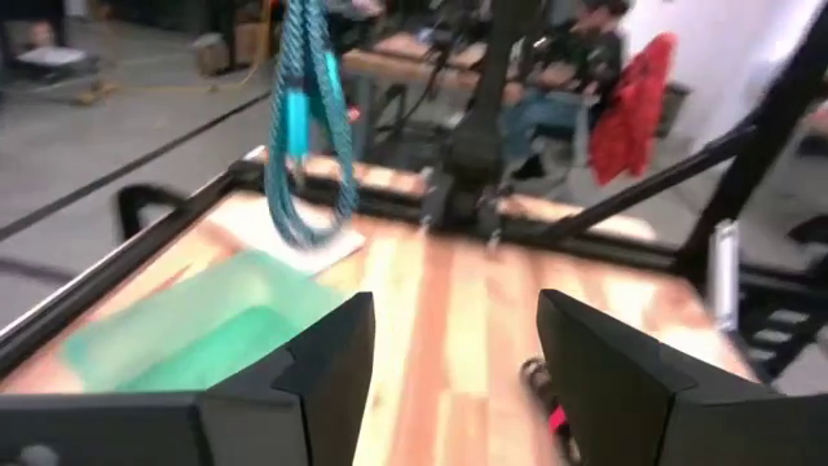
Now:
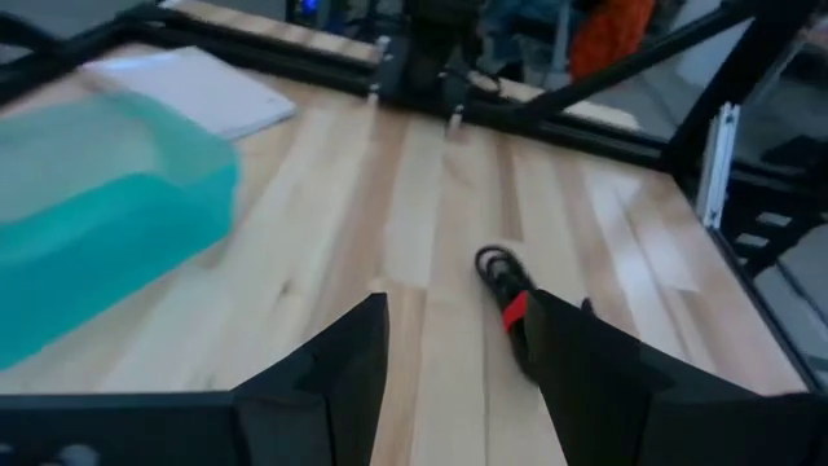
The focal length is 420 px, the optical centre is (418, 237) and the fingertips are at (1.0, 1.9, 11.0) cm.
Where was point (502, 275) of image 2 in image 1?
[545, 382]
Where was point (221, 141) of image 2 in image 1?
[311, 276]
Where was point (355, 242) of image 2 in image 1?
[423, 359]
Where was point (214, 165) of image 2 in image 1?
[307, 297]
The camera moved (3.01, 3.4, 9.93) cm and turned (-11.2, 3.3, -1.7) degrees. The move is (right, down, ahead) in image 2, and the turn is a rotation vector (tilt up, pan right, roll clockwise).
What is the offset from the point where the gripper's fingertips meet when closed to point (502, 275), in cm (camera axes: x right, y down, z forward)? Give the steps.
In image 1: (545, 382)
Lens distortion: small, but there's too little parallax to triangulate reliably
Depth ≈ 33.1 cm
Right of the camera = (x − centre x) × depth / focal length = (502 − 418) × 33.1 / 420 = 6.6 cm
Down from the camera = (y − centre y) × depth / focal length = (275 − 237) × 33.1 / 420 = 3.0 cm
From the fingertips = (right, down, depth) − fingertips = (6.6, 3.0, 33.1) − (1.0, 1.9, 11.0) = (5.6, 1.1, 22.1) cm
Between the fingers? no
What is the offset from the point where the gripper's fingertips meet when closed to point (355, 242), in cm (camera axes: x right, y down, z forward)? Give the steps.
In image 1: (423, 359)
Lens distortion: small
Without the rotation = (423, 359) rotated by (11.2, -3.3, 1.7) degrees = (397, 274)
Disparity in x = 397 − 355 = 42 px
Pixels from centre = 397 − 418 = -21 px
Depth = (focal length × move right − pixels from centre × move ahead) / disparity = (420 × 3.01 − (-21) × 9.93) / 42 = (1264.2 − (-208.53)) / 42 = 1472.73 / 42 = 35.1 cm
Right of the camera = (x − centre x) × depth / focal length = (355 − 418) × 35.1 / 420 = -5.3 cm
Down from the camera = (y − centre y) × depth / focal length = (242 − 237) × 35.1 / 420 = 0.4 cm
From the fingertips = (right, down, depth) − fingertips = (-5.3, 0.4, 35.1) − (1.0, 1.9, 11.0) = (-6.3, -1.5, 24.1) cm
Between the fingers? no
